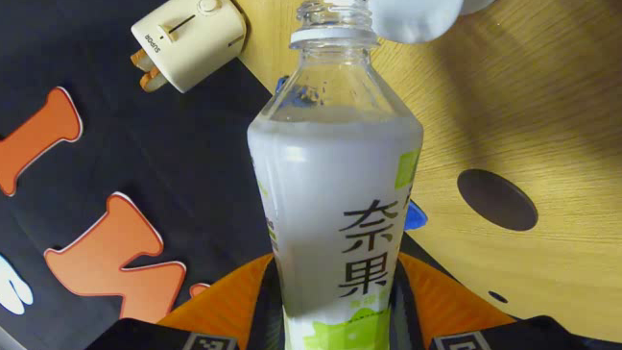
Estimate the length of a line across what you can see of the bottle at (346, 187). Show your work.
True size ≈ 4.7 cm
Endpoints: (262, 203), (414, 175)
Size in pixels = sqrt((414 - 262)^2 + (203 - 175)^2) = 155 px
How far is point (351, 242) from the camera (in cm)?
8.7
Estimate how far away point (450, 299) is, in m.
0.090
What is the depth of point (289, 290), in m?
0.100
